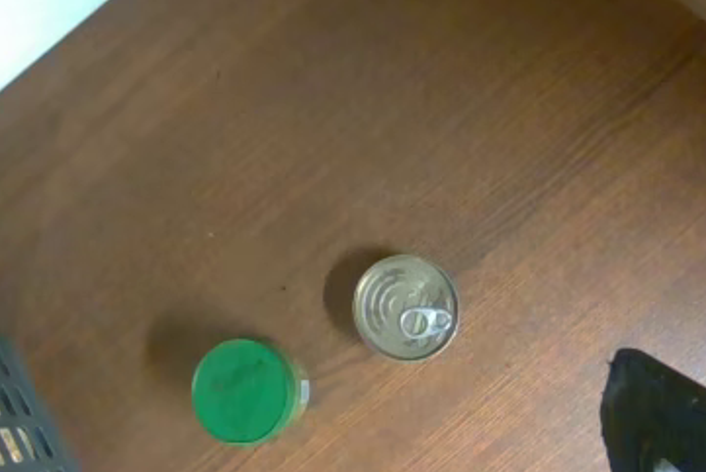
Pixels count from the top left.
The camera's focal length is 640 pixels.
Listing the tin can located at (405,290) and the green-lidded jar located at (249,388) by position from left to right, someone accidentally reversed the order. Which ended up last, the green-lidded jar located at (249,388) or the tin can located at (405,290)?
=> the green-lidded jar
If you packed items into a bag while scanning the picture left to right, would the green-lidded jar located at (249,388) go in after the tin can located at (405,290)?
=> no
